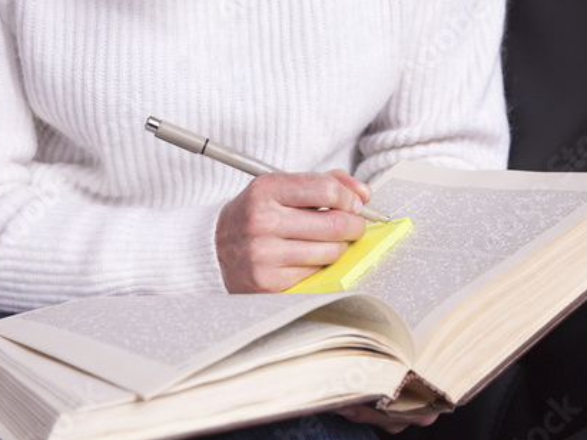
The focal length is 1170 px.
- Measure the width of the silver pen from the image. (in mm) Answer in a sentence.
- To fit around the silver pen, the fingers should spread 8 millimetres.
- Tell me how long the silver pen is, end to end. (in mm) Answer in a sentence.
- Tip to tip, the silver pen measures about 138 millimetres.
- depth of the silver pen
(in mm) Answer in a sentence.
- Measured from the camera, the silver pen is 630 millimetres away.
